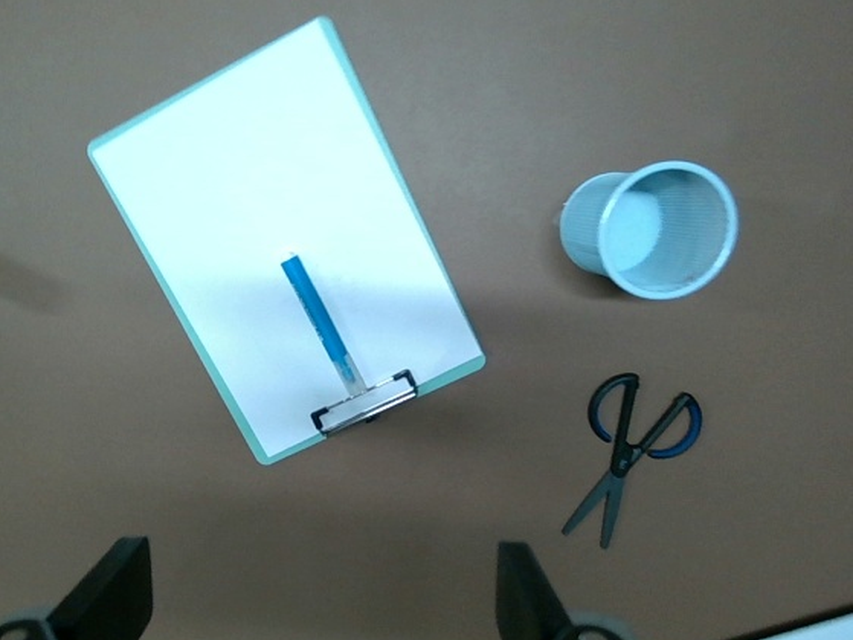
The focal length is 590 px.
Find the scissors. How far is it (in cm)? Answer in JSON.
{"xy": [627, 452], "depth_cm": 51.3}
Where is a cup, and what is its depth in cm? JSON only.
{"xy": [655, 228], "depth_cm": 47.0}
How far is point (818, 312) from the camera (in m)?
0.486
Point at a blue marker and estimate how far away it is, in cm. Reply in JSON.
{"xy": [292, 266], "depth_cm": 48.3}
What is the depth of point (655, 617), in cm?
55.0
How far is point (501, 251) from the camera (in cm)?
48.7
